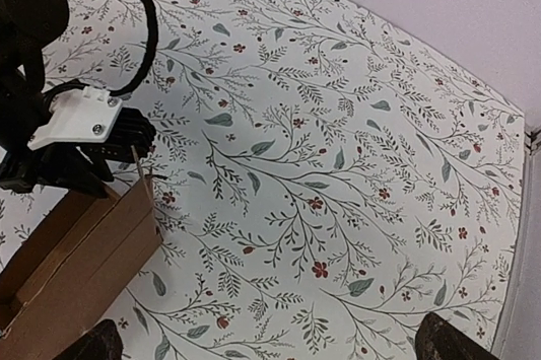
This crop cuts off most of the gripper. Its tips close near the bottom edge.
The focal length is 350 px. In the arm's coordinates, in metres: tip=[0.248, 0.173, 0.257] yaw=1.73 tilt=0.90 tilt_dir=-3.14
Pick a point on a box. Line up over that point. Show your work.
Box: pixel (92, 243)
Going straight down, the gripper lands at: (218, 326)
Error right in the picture ~ -0.095 m
Error up in the picture ~ 0.052 m
Picture right, in the arm's axes = (cos(yaw), sin(yaw)) = (cos(1.73), sin(1.73)) = (-0.159, 0.987)
Picture up, in the arm's axes = (-sin(yaw), cos(yaw)) = (-0.987, -0.159)
Move = error right * picture right + error up * picture up = -0.095 * (-0.159, 0.987) + 0.052 * (-0.987, -0.159) = (-0.036, -0.102) m
New position = tip + move = (0.248, 0.173) + (-0.036, -0.102) = (0.212, 0.071) m
Length of the move = sqrt((-0.036)**2 + (-0.102)**2) = 0.108 m
Already lined up (within 0.02 m)? 0.108 >= 0.02, so no
